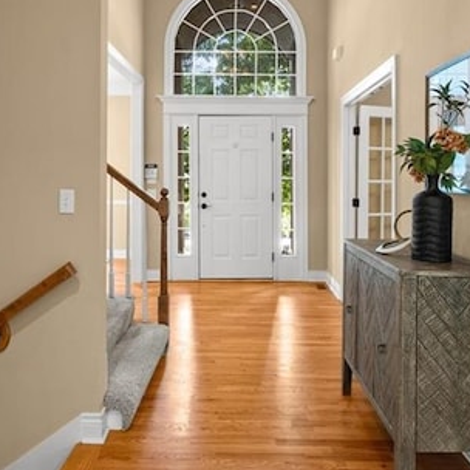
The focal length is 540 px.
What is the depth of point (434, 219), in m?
2.238
